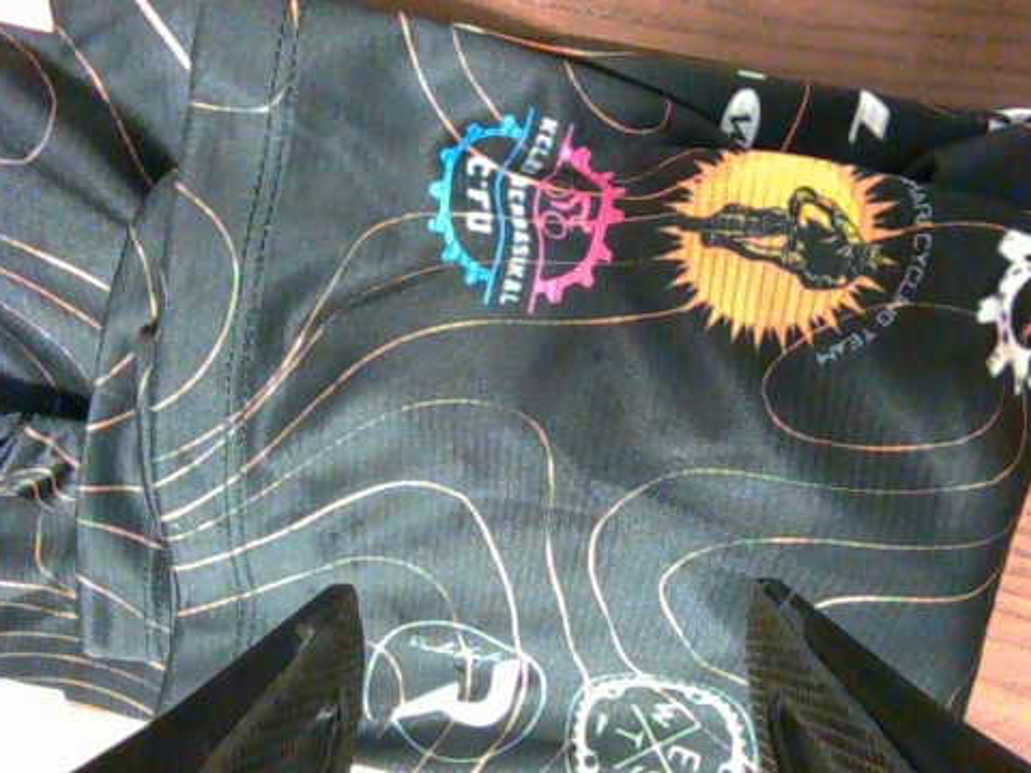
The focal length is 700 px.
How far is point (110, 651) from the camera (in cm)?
18.3
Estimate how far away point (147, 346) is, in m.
0.16
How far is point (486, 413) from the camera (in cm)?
14.2
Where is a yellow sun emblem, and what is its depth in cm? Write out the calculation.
Position in the image: (778, 228)
Endpoints: (680, 241), (886, 259)
Size in pixels = √((886 − 680)² + (259 − 241)²) = 207 px
True size ≈ 3.8 cm
Depth = focal length × true size ÷ size in pixels = 700 × 3.8 ÷ 207 = 12.9 cm
